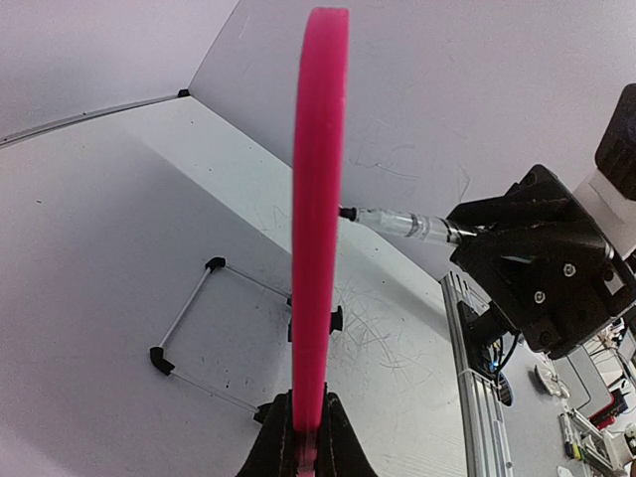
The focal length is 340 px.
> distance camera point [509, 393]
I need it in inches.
Approximately 20.8 inches
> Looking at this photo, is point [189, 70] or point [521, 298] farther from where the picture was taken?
Point [189, 70]
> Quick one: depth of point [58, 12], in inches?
Approximately 10.2 inches
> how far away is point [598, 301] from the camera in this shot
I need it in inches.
Approximately 4.9 inches
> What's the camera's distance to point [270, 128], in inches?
Approximately 27.5 inches
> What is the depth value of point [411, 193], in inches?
Approximately 26.9 inches
